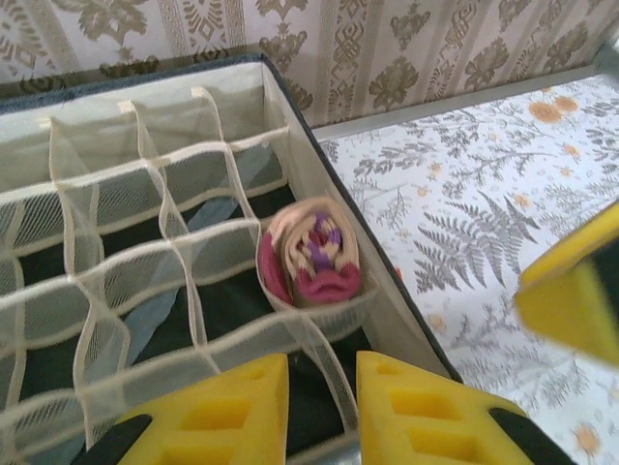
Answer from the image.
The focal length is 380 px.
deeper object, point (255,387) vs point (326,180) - Point (326,180)
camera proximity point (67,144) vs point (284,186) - Point (67,144)
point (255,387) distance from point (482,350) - 29.0 cm
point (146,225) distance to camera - 33.6 cm
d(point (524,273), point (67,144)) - 34.1 cm
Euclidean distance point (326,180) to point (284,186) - 11.1 cm
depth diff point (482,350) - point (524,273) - 12.5 cm
